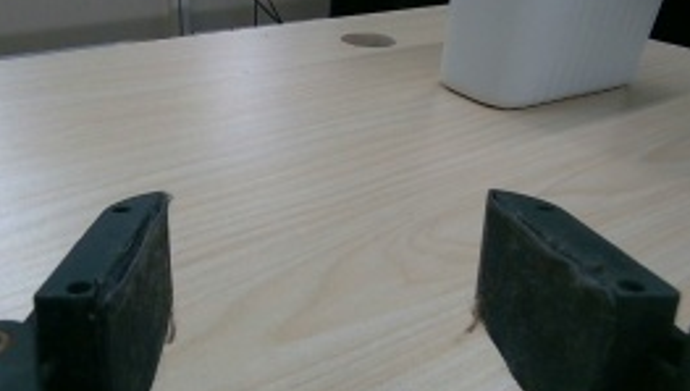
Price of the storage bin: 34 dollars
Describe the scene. Two dark gripper fingers are spread apart over a pale wood-grain table. A white container with rounded corners stands toward the upper right, and there is a round grommet or hole near the far edge of the table.
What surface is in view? It is a light wood-grain tabletop.
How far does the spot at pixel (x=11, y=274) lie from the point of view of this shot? The spot at pixel (x=11, y=274) sits about 0.194 m away.
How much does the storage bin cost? 34 dollars
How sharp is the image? Somewhat soft and low-resolution
